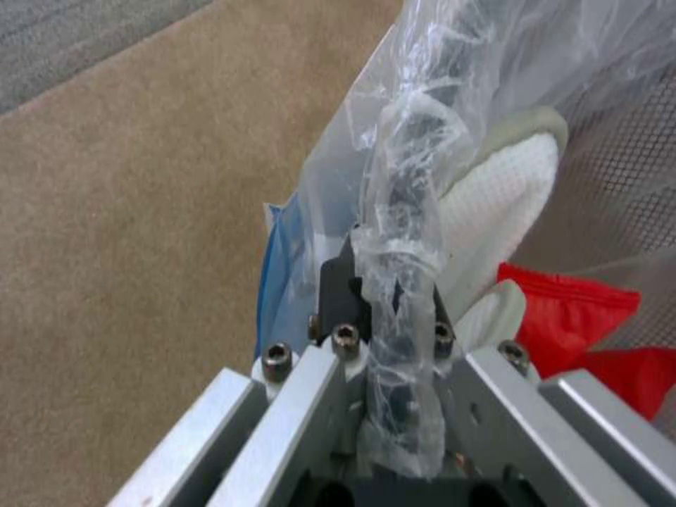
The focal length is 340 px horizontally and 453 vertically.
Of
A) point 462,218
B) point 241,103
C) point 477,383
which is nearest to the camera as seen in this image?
point 477,383

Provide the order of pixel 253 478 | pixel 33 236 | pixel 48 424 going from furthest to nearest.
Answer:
pixel 33 236 > pixel 48 424 > pixel 253 478

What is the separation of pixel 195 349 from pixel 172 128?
0.848 ft

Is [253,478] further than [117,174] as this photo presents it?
No

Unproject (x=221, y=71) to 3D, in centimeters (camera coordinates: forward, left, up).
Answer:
(57.7, 19.8, 23.7)

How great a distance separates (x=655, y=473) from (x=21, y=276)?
0.510 meters

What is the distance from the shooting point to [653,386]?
176mm

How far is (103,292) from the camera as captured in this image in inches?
15.44

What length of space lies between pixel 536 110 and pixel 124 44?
23.91 inches

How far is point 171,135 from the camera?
499 mm

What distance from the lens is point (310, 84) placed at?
63.9 centimetres

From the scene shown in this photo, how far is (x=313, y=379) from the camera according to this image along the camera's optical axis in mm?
82

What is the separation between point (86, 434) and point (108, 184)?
232 millimetres

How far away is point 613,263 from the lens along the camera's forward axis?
0.197m

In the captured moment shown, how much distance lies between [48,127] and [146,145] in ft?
0.377

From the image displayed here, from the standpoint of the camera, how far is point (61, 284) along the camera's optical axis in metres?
0.380

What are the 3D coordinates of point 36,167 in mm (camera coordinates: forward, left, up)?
(418, 375, 84)

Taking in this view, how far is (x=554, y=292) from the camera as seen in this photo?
5.26 inches

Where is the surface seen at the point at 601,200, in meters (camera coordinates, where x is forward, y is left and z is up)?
(0.194, -0.151, 0.025)

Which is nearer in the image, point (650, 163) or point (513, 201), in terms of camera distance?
point (513, 201)

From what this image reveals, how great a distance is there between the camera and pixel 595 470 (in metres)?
0.060

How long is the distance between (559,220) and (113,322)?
43.5 cm

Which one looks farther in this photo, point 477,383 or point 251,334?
point 251,334
